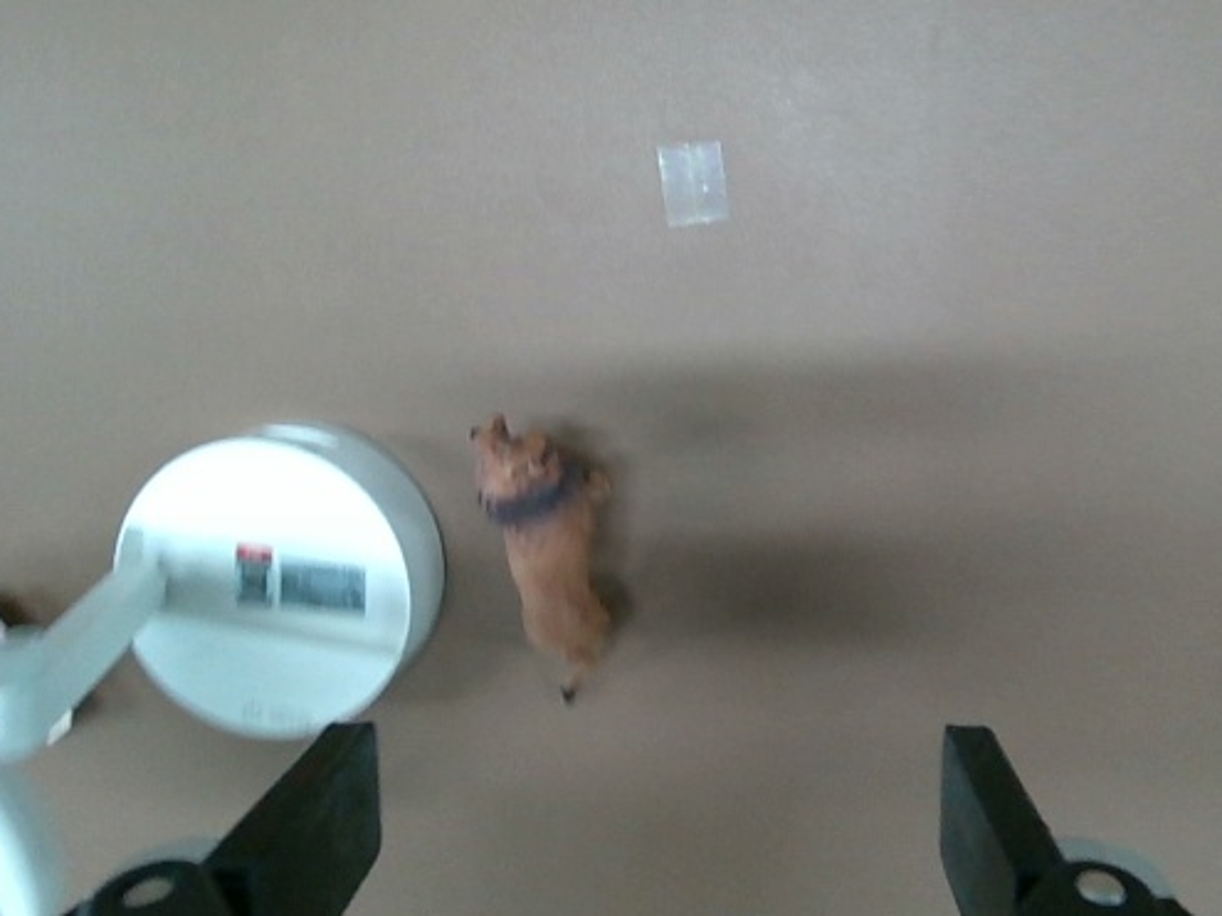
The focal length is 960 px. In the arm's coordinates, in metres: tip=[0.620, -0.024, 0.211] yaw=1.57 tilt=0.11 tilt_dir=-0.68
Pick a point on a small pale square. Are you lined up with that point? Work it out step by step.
Small pale square: pixel (692, 181)
Going straight down, the gripper lands at: (736, 448)
Offset right in the picture ~ -0.014 m
Offset up in the picture ~ 0.103 m
Picture right, in the arm's axes = (cos(yaw), sin(yaw)) = (cos(1.57), sin(1.57)) = (0.001, 1.000)
Picture up, in the arm's axes = (-sin(yaw), cos(yaw)) = (-1.000, 0.001)
Move = offset right * picture right + offset up * picture up = -0.014 * (0.001, 1.000) + 0.103 * (-1.000, 0.001) = (-0.103, -0.014) m
New position = tip + move = (0.620, -0.024) + (-0.103, -0.014) = (0.517, -0.038) m
Distance to move = sqrt((-0.103)**2 + (-0.014)**2) = 0.104 m
Lined up (within 0.02 m)? 0.104 >= 0.02, so no
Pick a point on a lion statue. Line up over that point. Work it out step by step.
Lion statue: pixel (546, 551)
Going straight down, the gripper lands at: (736, 448)
Offset right in the picture ~ -0.063 m
Offset up in the picture ~ -0.023 m
Picture right, in the arm's axes = (cos(yaw), sin(yaw)) = (cos(1.57), sin(1.57)) = (0.001, 1.000)
Picture up, in the arm's axes = (-sin(yaw), cos(yaw)) = (-1.000, 0.001)
Move = offset right * picture right + offset up * picture up = -0.063 * (0.001, 1.000) + (-0.023) * (-1.000, 0.001) = (0.023, -0.063) m
New position = tip + move = (0.620, -0.024) + (0.023, -0.063) = (0.643, -0.087) m
Distance to move = sqrt(0.023**2 + (-0.063)**2) = 0.067 m
Lined up to begin with (within 0.02 m)? 0.067 >= 0.02, so no
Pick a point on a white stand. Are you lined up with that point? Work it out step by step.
White stand: pixel (280, 578)
Going straight down, the gripper lands at: (736, 448)
Offset right in the picture ~ -0.176 m
Offset up in the picture ~ -0.044 m
Picture right, in the arm's axes = (cos(yaw), sin(yaw)) = (cos(1.57), sin(1.57)) = (0.001, 1.000)
Picture up, in the arm's axes = (-sin(yaw), cos(yaw)) = (-1.000, 0.001)
Move = offset right * picture right + offset up * picture up = -0.176 * (0.001, 1.000) + (-0.044) * (-1.000, 0.001) = (0.044, -0.176) m
New position = tip + move = (0.620, -0.024) + (0.044, -0.176) = (0.664, -0.200) m
Distance to move = sqrt(0.044**2 + (-0.176)**2) = 0.181 m
Lined up (within 0.02 m)? 0.181 >= 0.02, so no
